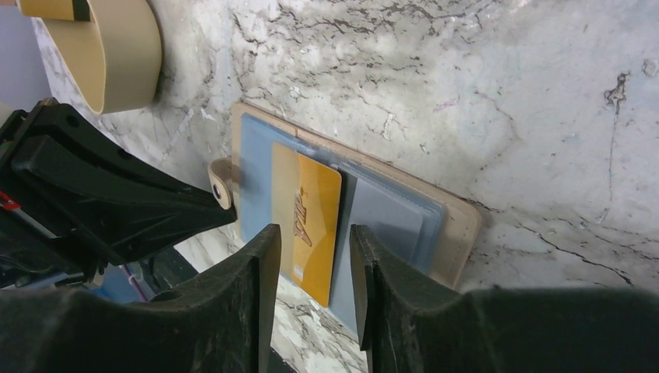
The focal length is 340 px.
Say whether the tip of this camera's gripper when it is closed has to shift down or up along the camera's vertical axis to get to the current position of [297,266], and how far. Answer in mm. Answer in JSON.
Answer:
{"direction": "down", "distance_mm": 29}

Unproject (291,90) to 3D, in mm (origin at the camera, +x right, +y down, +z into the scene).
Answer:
(-22, -52, 179)

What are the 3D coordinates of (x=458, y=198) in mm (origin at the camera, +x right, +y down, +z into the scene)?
(50, 4, 134)

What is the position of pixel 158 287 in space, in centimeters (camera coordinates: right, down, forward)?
(-23.7, 13.5, 45.5)

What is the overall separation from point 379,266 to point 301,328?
0.17 m

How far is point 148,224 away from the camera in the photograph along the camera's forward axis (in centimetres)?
22.1

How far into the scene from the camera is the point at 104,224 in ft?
0.68

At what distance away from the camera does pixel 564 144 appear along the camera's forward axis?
10.5 centimetres

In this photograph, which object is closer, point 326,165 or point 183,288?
point 183,288

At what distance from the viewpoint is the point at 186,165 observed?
292mm

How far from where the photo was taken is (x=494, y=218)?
0.13m

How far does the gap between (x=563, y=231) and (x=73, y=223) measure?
0.24 m

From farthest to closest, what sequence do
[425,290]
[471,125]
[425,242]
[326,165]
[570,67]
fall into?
[326,165] → [425,242] → [471,125] → [570,67] → [425,290]

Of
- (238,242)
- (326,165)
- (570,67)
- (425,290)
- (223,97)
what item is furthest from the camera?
(238,242)

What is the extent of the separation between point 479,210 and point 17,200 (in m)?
0.22

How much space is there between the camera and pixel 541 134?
0.356 ft

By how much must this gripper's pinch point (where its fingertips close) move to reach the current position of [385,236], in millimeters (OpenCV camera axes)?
(32, 4, 10)

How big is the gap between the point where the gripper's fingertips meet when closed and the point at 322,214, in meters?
0.03

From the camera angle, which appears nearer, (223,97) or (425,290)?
(425,290)

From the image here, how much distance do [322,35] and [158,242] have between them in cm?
17.7

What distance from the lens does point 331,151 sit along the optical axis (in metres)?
0.17

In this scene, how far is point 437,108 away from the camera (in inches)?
5.09

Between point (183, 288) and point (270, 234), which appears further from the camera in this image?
point (270, 234)

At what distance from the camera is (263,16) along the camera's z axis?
17.7 centimetres

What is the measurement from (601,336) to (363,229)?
10.3cm

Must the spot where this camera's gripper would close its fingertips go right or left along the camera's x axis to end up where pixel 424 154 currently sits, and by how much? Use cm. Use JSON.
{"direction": "right", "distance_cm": 4.5}

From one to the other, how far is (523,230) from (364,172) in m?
0.07
